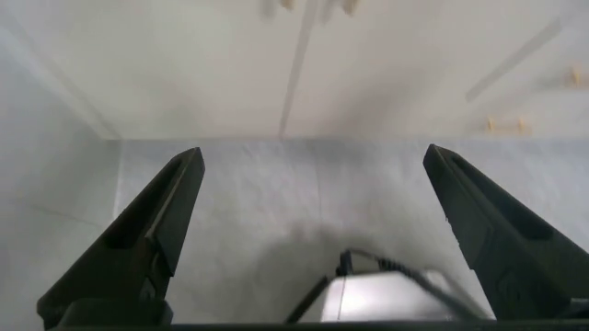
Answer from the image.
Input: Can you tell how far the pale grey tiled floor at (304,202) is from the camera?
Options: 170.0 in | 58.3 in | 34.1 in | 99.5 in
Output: 34.1 in
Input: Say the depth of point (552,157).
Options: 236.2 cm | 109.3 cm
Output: 109.3 cm
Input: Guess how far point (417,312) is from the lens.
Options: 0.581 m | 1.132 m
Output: 0.581 m
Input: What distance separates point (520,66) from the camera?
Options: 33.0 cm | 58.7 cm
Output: 58.7 cm
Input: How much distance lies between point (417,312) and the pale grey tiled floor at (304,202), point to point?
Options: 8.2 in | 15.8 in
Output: 15.8 in
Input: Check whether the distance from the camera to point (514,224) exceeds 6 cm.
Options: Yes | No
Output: Yes
